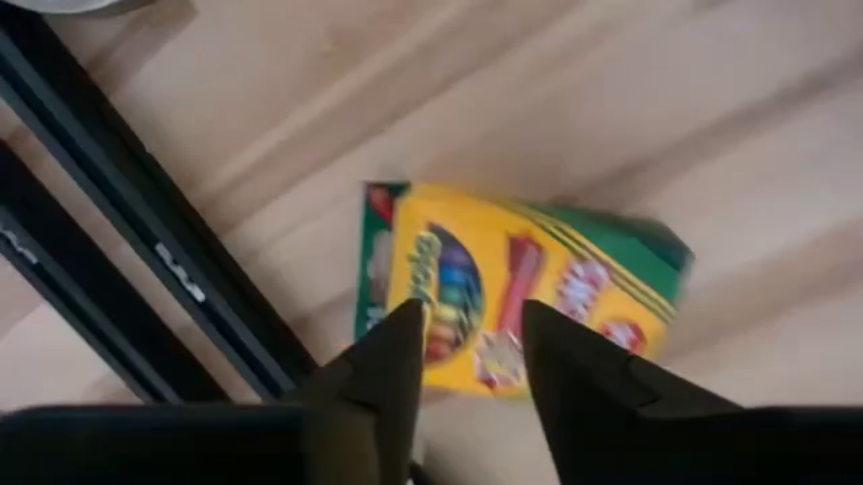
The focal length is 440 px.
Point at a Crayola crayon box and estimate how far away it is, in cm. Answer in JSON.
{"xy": [465, 251], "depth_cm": 14.2}
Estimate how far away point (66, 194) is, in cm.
19.4
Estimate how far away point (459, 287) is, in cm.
14.7
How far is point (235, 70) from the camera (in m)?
0.165
